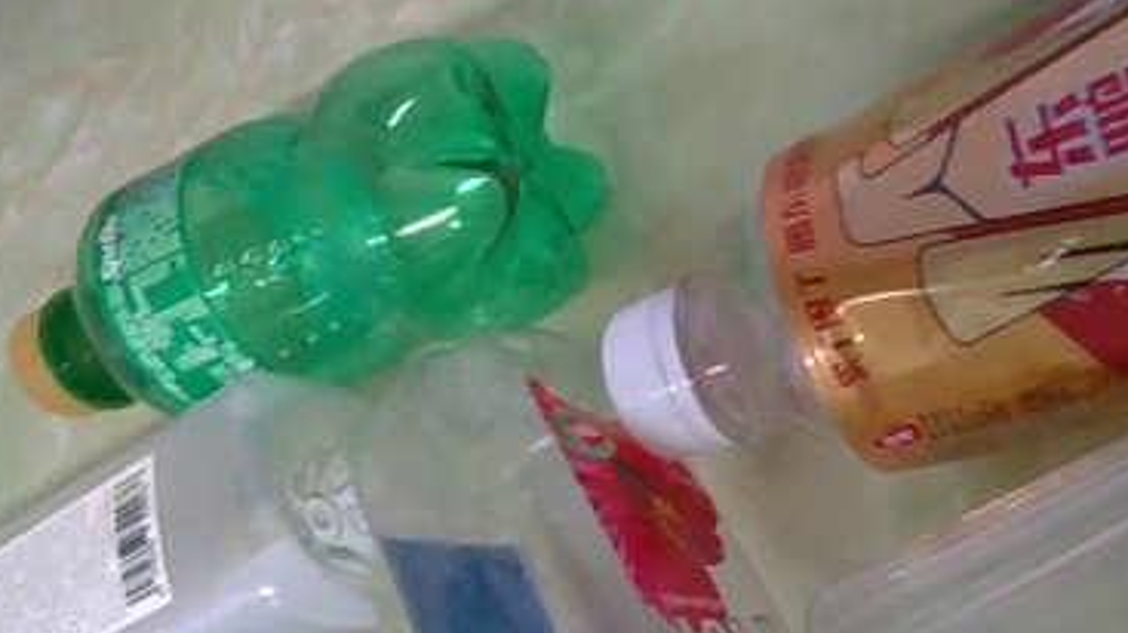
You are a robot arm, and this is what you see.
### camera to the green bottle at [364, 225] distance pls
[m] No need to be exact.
0.23 metres from the camera.

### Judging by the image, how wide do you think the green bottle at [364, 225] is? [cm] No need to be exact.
Roughly 6 centimetres.

